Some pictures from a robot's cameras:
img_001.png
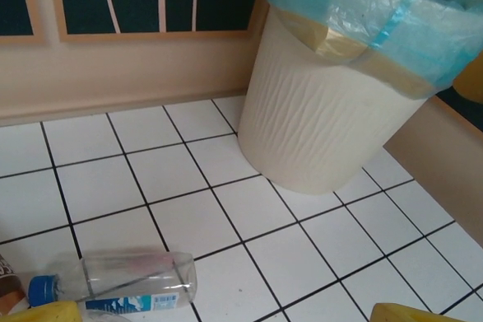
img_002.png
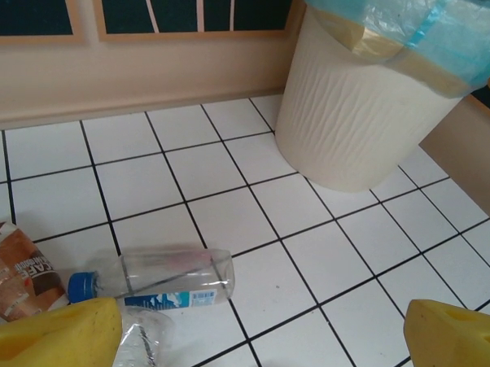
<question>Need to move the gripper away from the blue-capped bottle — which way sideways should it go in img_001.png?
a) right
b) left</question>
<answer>a) right</answer>
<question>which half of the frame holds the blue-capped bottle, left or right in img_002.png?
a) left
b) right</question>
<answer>a) left</answer>
